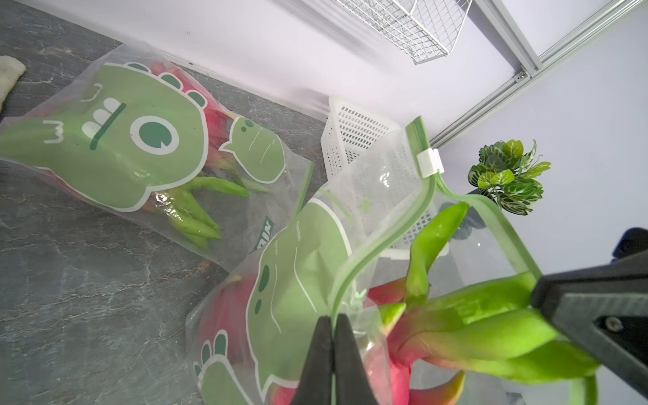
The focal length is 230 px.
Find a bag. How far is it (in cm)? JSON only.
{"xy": [131, 139], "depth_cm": 24.5}
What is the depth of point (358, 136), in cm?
60.9
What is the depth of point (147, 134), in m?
0.255
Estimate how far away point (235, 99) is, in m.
0.480
